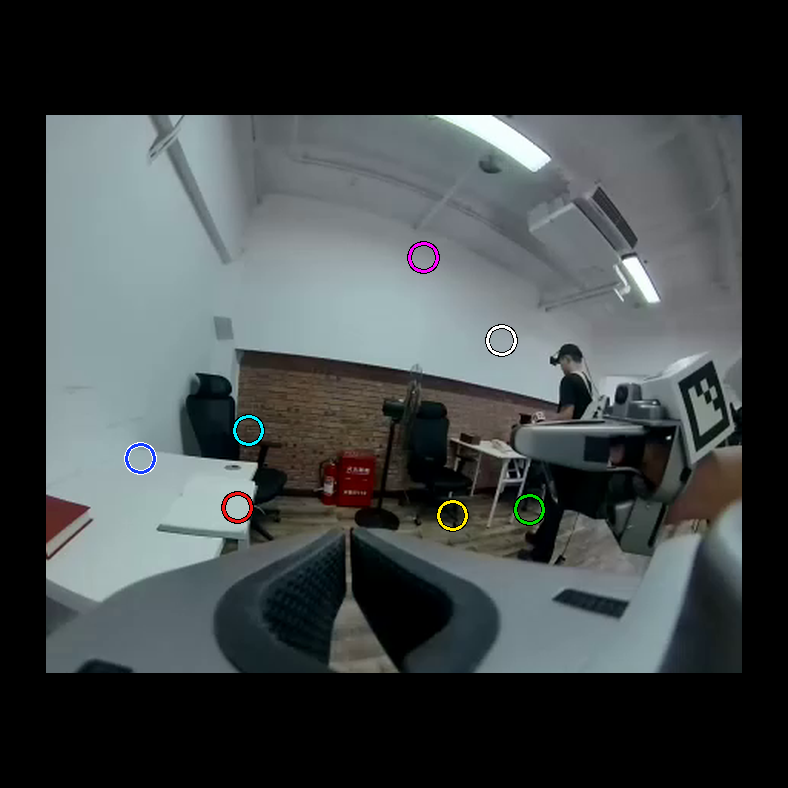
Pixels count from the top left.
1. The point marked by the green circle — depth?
2.53 meters
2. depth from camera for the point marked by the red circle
0.46 meters
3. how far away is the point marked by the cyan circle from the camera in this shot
1.84 meters
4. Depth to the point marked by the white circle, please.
2.80 meters
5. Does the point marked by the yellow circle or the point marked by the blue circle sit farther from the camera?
the point marked by the yellow circle
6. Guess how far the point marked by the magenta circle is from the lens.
2.39 meters
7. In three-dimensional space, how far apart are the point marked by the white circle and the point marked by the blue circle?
3.33 meters
